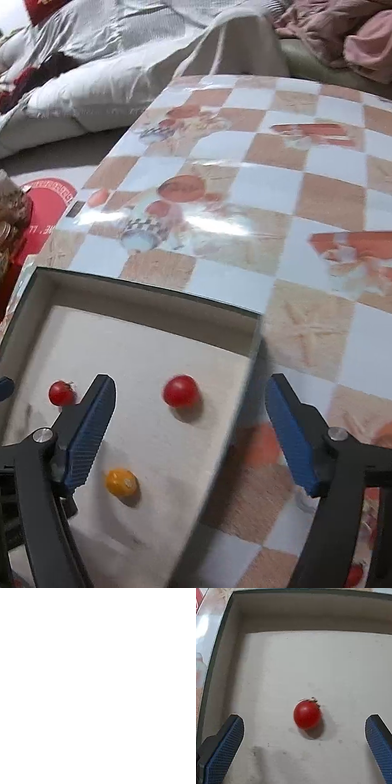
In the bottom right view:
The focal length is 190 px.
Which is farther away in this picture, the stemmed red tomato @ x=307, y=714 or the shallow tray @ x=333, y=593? When the stemmed red tomato @ x=307, y=714 and the shallow tray @ x=333, y=593 are compared by camera distance, the farther is the shallow tray.
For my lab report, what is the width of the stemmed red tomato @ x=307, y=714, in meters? In reality, the stemmed red tomato @ x=307, y=714 is 0.020 m wide.
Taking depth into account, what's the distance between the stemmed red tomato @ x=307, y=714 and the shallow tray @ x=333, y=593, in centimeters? The distance from the stemmed red tomato @ x=307, y=714 to the shallow tray @ x=333, y=593 is 10.1 cm.
